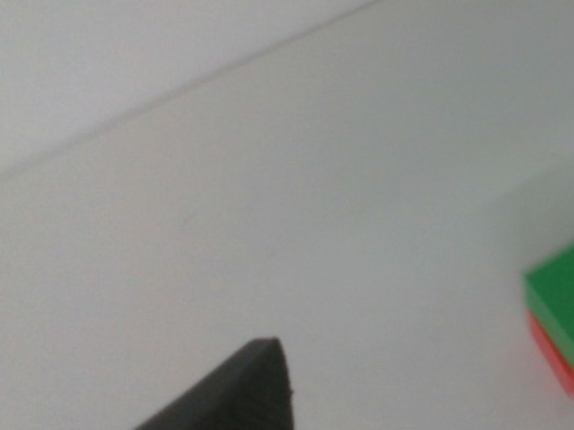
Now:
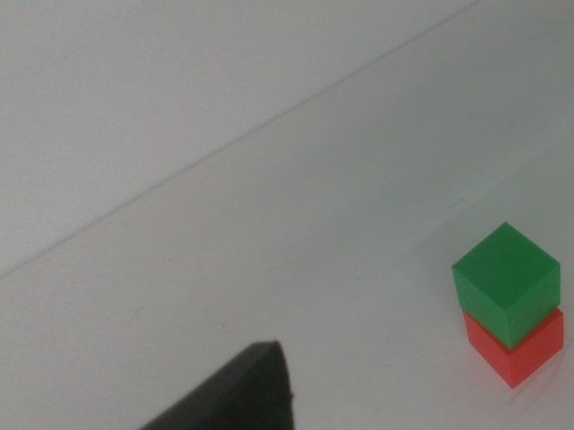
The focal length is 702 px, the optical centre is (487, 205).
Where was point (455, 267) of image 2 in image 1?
[525, 276]
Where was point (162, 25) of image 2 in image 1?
out of view
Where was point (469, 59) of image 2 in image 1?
out of view
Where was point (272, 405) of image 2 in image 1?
on the gripper
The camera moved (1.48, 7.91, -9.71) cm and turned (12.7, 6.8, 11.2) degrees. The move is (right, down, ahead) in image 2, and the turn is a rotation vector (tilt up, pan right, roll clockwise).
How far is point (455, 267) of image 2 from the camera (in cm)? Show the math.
Match in image 1: (525, 276)
Lens distortion: small
With the camera's turn undone = (525, 276) rotated by (-12.7, -6.8, -11.2) degrees = (471, 438)
Shift in y = 438 − 267 = 171 px
Pixels from centre = 438 − 205 = 233 px
Depth = (focal length × move down − pixels from centre × move ahead) / shift = (702 × 7.91 − 233 × (-9.71)) / 171 = (5552.82 − (-2262.43)) / 171 = 7815.25 / 171 = 45.7 cm
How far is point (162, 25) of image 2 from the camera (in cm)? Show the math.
Match in image 1: out of view, so can't triangulate
Depth ≈ 58.7 cm
